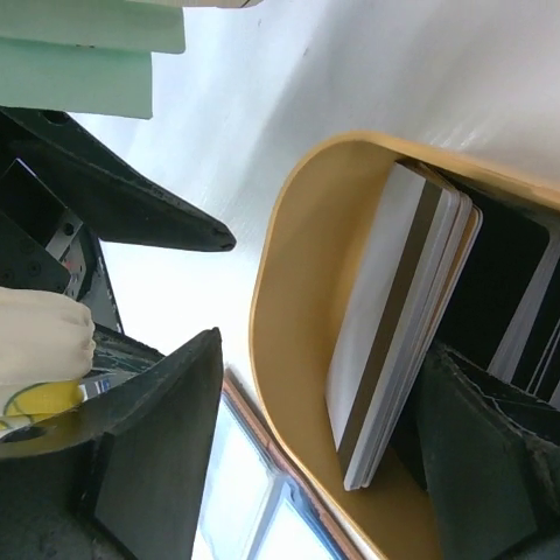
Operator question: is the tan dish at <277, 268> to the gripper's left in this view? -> yes
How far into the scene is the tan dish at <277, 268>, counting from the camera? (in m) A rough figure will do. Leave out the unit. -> 0.17
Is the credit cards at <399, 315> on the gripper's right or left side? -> right
